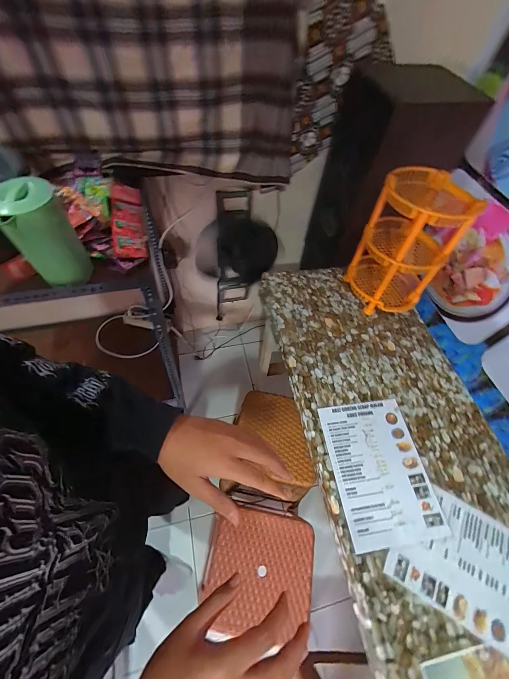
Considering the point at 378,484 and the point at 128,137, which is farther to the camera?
the point at 128,137

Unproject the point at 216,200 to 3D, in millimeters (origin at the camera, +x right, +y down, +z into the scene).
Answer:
(-144, -525, 1100)

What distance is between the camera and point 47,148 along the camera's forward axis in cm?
72.6

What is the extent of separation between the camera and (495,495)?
0.644 meters

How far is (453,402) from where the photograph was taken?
2.492 ft

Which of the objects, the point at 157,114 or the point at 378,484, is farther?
the point at 157,114

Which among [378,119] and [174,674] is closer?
[174,674]

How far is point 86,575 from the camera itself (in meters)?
0.297

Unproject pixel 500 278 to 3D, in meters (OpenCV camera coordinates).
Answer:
(0.850, -0.210, 1.002)

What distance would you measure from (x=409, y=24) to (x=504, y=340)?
3.440 ft

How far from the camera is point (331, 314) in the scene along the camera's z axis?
89.5cm

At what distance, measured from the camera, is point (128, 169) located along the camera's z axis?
823mm

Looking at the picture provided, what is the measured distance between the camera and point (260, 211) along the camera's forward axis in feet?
3.892

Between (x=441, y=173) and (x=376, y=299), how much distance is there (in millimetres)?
355

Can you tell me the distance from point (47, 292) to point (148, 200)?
1.557ft

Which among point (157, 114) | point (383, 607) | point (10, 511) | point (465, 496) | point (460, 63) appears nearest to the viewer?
point (10, 511)

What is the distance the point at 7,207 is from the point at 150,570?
129.0cm

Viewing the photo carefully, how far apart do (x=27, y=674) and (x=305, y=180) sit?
52.72 inches

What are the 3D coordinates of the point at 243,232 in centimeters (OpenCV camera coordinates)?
(-4.7, -44.7, 121.7)

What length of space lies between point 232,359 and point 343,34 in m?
1.365

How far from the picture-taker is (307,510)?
1.320 meters

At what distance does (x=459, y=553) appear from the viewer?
1.924ft

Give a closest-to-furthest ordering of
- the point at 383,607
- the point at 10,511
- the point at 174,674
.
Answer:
the point at 10,511 < the point at 174,674 < the point at 383,607
